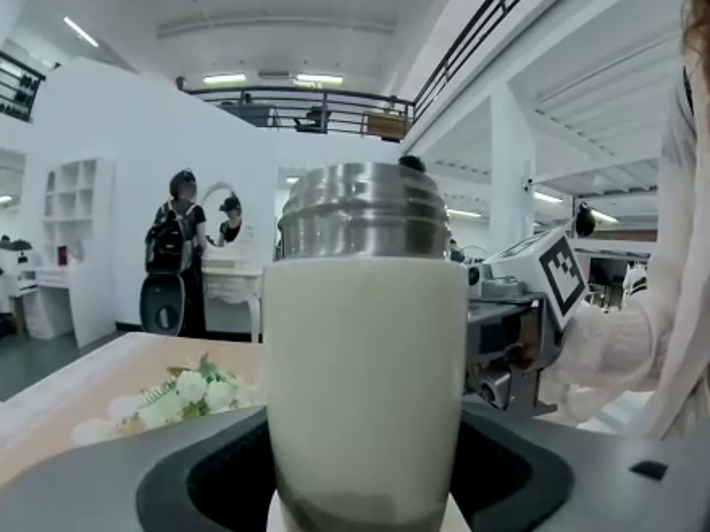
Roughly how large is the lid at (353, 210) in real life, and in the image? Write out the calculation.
Actual span ≈ 6.0 cm
Endpoints: (284, 211), (444, 209)
Apparent span = √((444 − 284)² + (211 − 209)²) = 160 px
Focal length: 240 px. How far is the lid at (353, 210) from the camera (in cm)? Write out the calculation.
Distance from the camera = focal length × actual span / apparent span = 240 × 6.0 / 160 = 9.0 cm
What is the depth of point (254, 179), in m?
2.199
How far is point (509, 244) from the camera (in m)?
1.535
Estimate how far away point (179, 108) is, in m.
1.863
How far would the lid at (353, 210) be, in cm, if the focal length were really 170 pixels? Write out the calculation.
Distance from the camera = focal length × actual span / apparent span = 170 × 6.0 / 160 = 6.4 cm
